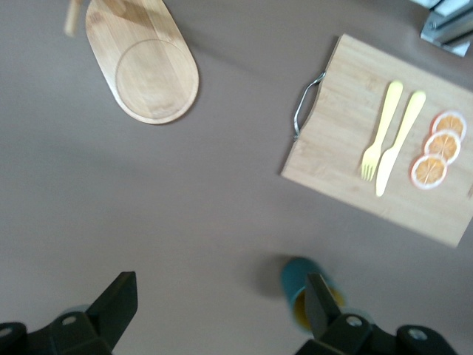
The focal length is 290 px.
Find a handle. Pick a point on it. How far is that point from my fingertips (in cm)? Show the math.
Where the fingertips would meet: at (220, 289), depth: about 16.4 cm
Handle: at (395, 90), depth: about 44.6 cm
Forward = object depth - fingertip depth = 44.6 - 16.4 = 28.2 cm
Right of the fingertips: about 25.5 cm
Down from the fingertips: about -20.3 cm
Straight-line distance = sqrt(forward^2 + right^2 + down^2) = sqrt(28.2^2 + 25.5^2 + (-20.3)^2) = 43.1 cm
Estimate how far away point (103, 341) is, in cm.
8.8
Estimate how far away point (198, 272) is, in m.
0.496
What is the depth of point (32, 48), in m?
0.442
